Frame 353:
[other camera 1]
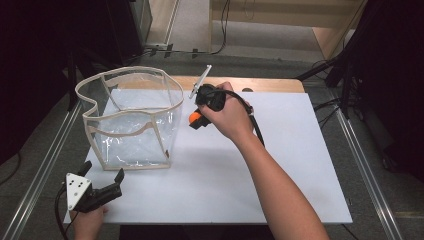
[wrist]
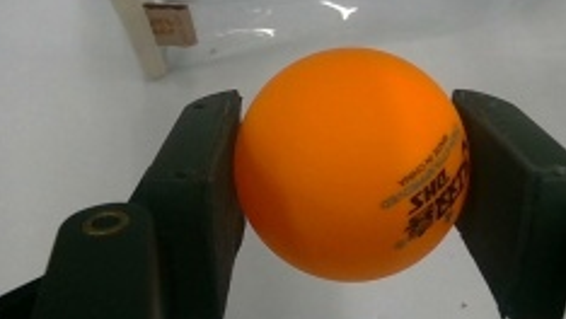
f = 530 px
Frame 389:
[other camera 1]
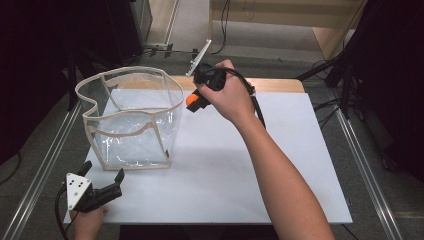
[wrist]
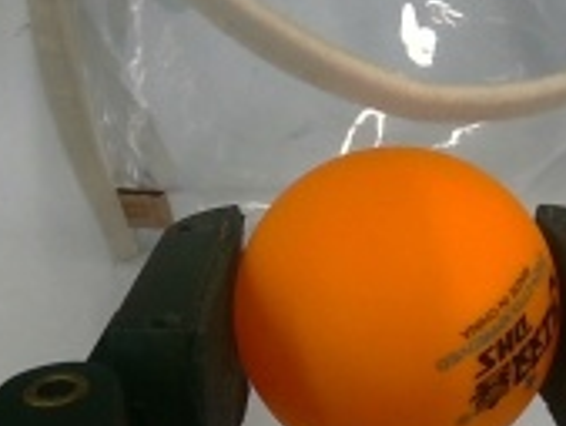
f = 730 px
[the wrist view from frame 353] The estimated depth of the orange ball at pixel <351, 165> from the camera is 9 cm.
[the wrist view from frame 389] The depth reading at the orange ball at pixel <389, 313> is 8 cm.
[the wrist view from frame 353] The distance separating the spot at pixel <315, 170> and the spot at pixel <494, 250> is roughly 3 cm.
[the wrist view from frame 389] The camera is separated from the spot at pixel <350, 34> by 34 cm.
